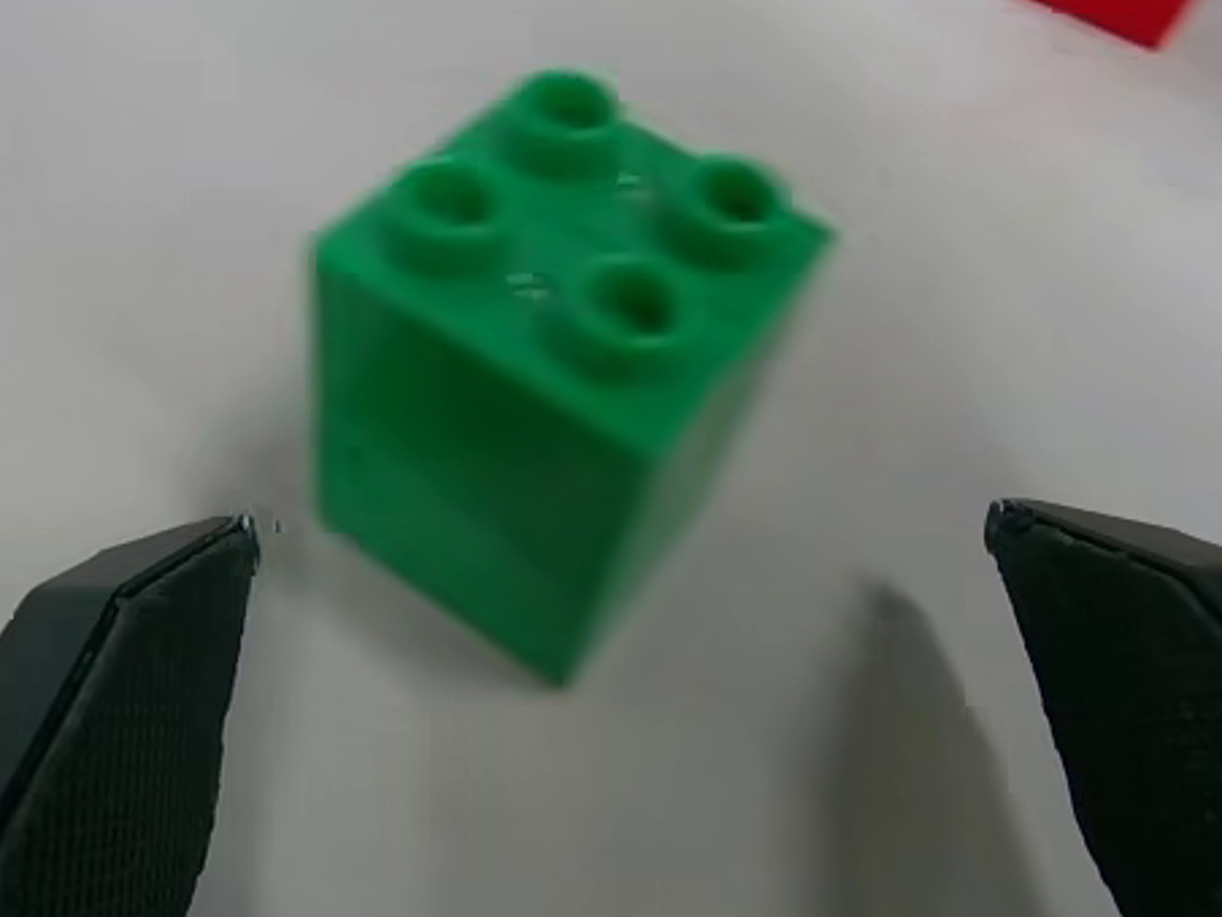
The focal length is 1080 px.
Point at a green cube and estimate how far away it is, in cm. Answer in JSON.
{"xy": [552, 307], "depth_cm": 8.1}
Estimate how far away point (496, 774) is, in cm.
9.5
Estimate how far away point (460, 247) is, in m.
0.08
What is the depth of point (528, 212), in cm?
8.9
